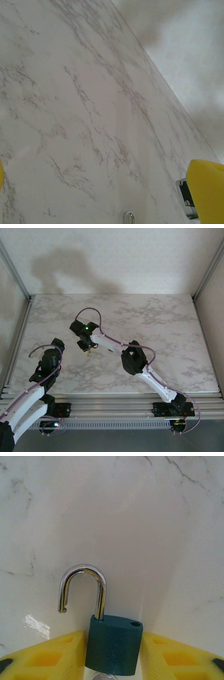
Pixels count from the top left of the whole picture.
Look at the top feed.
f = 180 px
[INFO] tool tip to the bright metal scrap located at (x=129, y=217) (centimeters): 20.7
